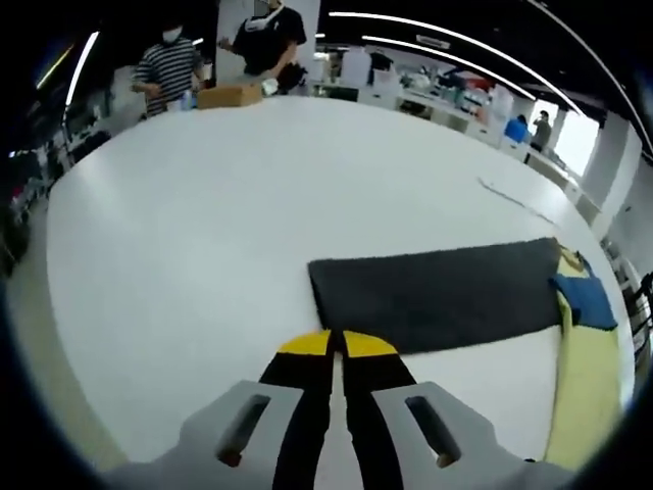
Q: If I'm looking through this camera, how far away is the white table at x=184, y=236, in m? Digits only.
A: 0.197
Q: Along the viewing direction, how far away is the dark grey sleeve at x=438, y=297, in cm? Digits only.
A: 17.2
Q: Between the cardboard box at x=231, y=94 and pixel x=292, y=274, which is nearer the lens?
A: pixel x=292, y=274
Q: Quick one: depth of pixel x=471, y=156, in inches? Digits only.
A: 20.8
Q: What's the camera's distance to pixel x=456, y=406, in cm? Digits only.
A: 4.3
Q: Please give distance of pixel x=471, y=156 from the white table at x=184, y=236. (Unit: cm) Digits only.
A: 71.3
